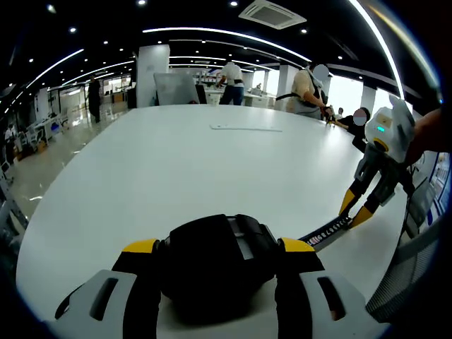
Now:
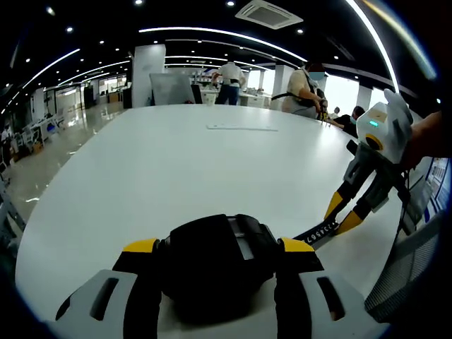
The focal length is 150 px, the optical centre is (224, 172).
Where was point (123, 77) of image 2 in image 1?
[128, 77]
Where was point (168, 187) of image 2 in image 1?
[171, 187]
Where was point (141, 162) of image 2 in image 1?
[145, 161]
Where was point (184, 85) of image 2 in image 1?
[188, 85]
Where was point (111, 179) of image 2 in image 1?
[114, 178]
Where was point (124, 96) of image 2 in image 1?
[129, 96]
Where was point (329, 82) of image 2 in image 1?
[333, 82]
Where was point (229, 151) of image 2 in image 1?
[232, 151]
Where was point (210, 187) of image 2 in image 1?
[213, 187]
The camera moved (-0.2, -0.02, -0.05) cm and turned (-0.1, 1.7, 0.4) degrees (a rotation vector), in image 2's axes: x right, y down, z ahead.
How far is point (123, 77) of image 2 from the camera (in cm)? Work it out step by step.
Match in image 1: (128, 77)
Lens distortion: too large to triangulate
Depth by eye ≈ 332.5 cm
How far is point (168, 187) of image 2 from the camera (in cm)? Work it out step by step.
Match in image 1: (171, 187)
Lens distortion: small
Without the rotation = (171, 187) rotated by (0.1, -1.7, -0.4) degrees = (166, 187)
Shift in x = 166 - 168 = -2 px, too small to triangulate
Depth by eye ≈ 23.6 cm
